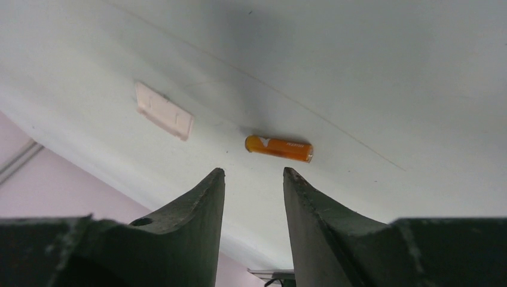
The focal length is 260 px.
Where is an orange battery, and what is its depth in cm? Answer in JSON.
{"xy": [278, 147], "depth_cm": 15.4}
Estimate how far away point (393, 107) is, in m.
0.104
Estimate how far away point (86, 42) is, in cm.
17.5
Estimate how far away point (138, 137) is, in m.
0.275
